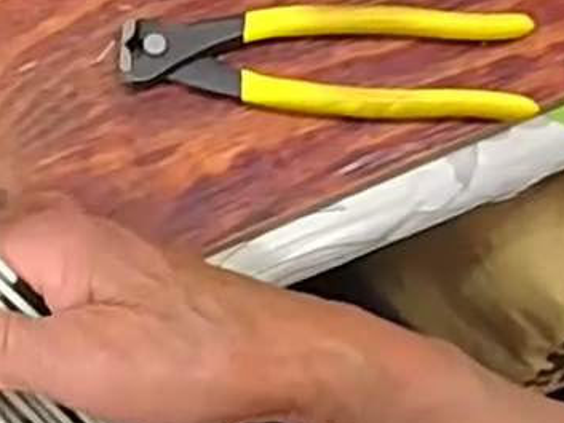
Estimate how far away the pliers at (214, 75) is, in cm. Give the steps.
Edges: (119, 32), (535, 30)
True size across the line of sight ≈ 16.8 cm
Size in pixels = √((535 - 119)² + (32 - 30)²) = 416 px
Focal length ≈ 1050 px
Depth = focal length · true size / size in pixels = 1050 · 16.8 / 416 = 42.4 cm
